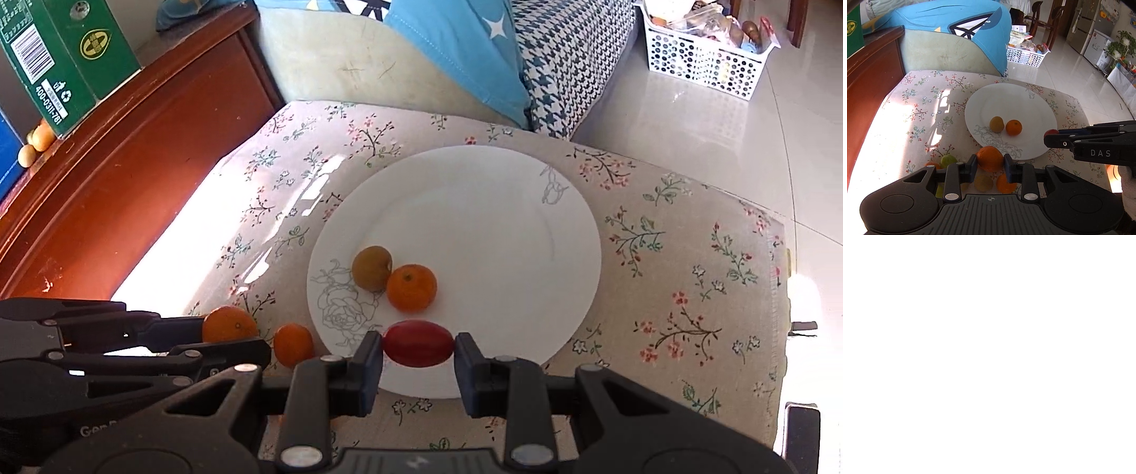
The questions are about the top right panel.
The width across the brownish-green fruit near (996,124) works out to 27 mm.
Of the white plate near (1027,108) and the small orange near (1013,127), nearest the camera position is the small orange.
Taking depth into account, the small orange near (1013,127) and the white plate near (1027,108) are 92 mm apart.
